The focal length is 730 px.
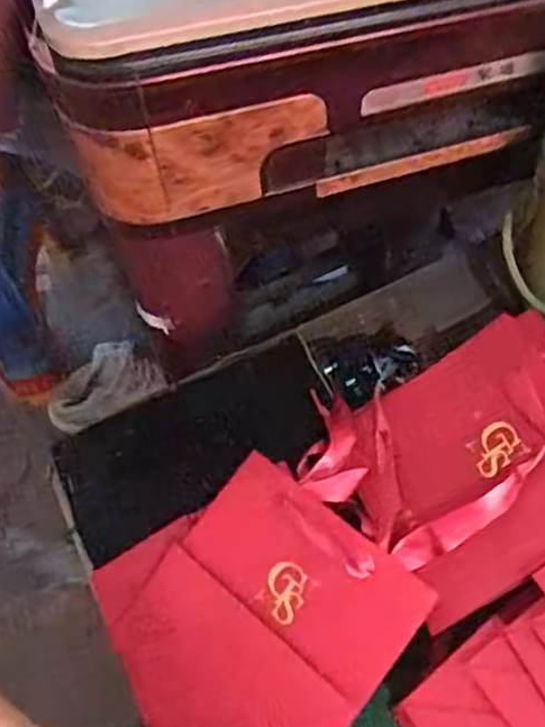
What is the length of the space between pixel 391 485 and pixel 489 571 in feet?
0.252

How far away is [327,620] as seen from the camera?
404mm

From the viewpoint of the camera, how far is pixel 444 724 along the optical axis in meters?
0.364

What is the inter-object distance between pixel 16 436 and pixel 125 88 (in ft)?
2.724

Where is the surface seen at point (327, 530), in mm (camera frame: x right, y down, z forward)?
(33, 96, 416)

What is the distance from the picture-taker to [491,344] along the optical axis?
0.438 meters

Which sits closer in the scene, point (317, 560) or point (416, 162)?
point (317, 560)

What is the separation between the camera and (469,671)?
1.207ft

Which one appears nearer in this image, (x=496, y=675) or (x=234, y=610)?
(x=496, y=675)

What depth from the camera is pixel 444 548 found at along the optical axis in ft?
1.322

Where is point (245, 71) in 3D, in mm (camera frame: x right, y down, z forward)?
(-13, -155, 389)

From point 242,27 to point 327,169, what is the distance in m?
0.109

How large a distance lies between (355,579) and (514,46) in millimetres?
329

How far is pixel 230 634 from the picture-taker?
422mm

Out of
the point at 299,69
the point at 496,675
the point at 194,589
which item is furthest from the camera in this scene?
the point at 194,589

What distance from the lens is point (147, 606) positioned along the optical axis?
0.445 meters

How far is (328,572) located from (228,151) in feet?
0.812

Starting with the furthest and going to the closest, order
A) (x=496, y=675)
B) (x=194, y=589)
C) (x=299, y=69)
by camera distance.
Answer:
(x=194, y=589)
(x=299, y=69)
(x=496, y=675)

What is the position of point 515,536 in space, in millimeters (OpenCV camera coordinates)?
(133, 95, 385)

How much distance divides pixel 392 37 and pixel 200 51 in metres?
0.110

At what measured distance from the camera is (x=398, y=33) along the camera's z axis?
40.3cm

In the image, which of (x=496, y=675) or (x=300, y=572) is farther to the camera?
(x=300, y=572)

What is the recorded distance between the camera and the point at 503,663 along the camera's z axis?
0.361 m
